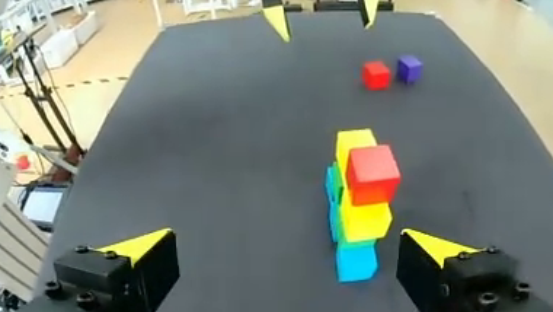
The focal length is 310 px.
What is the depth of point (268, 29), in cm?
62.0
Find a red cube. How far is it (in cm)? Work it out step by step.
Pixel: (371, 174)
Opposite edges: (369, 146), (377, 204)
Apparent size = √((377 − 369)² + (204 − 146)²) = 59 px
Real size ≈ 4.0 cm
Distance from the camera = focal length × real size / apparent size = 310 × 4.0 / 59 = 21.0 cm
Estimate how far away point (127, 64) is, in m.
2.118
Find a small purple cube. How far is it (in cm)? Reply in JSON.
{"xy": [408, 67], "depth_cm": 45.8}
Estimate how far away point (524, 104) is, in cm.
165.9
